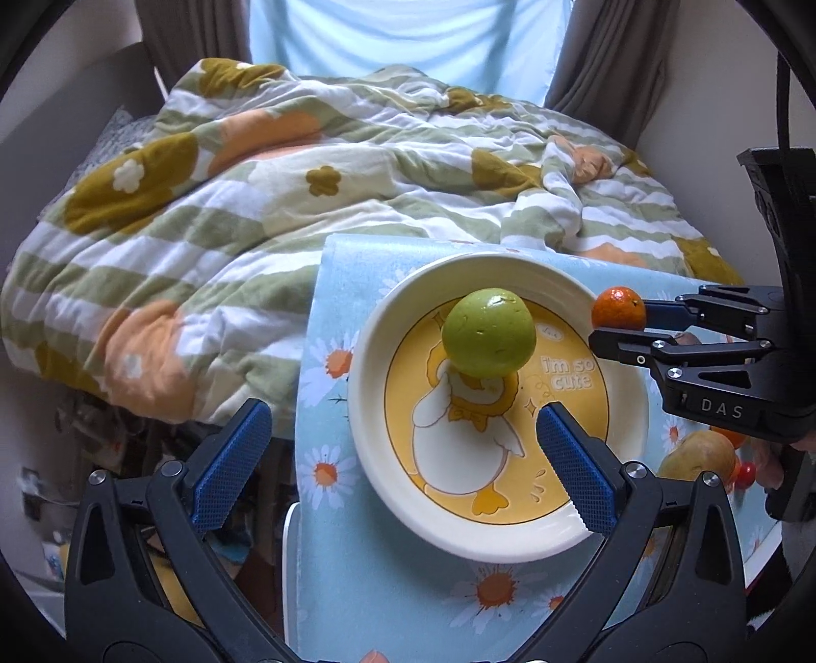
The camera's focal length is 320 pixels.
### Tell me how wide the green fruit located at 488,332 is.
0.054 m

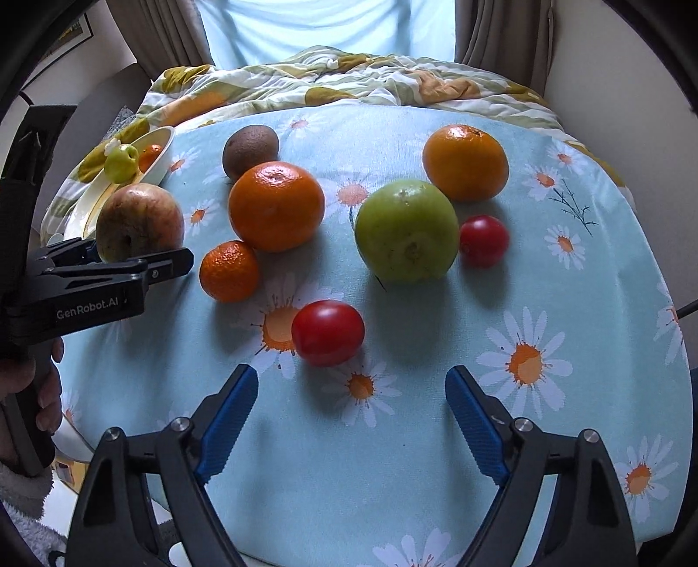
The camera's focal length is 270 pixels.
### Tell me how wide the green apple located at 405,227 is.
0.049 m

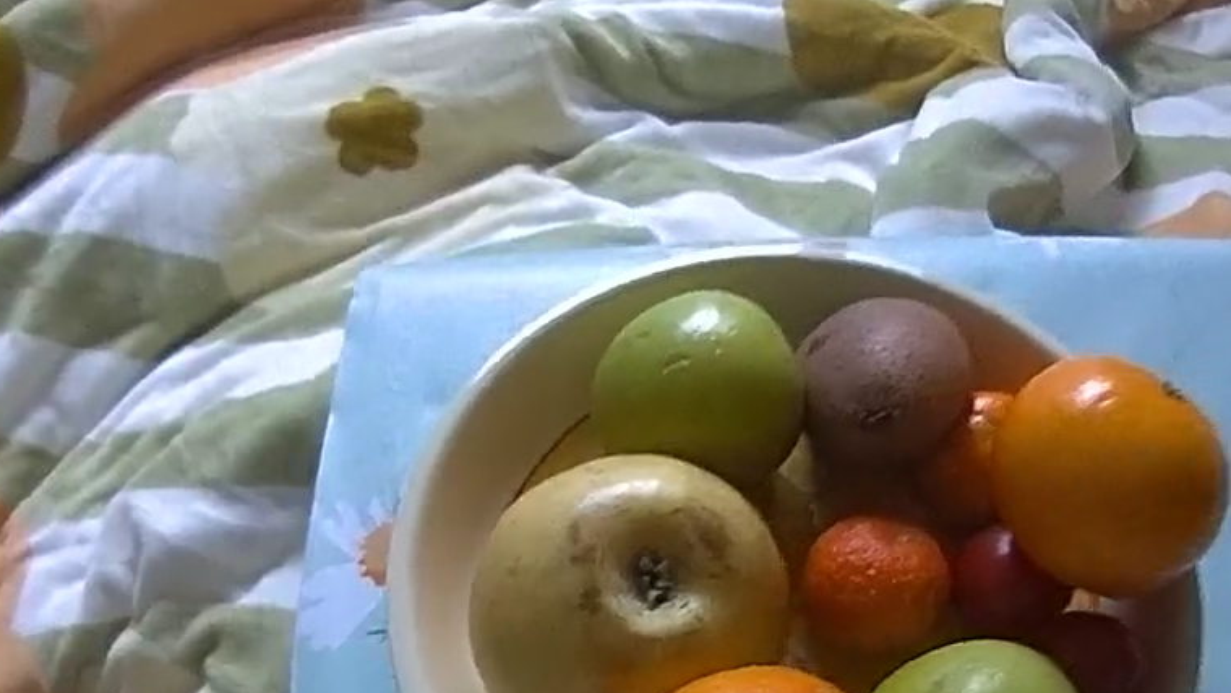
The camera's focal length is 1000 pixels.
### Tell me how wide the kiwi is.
0.043 m

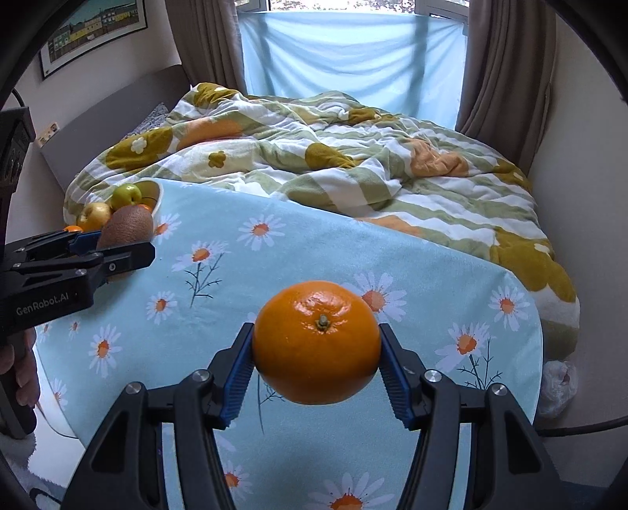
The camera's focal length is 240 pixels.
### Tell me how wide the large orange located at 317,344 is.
0.054 m

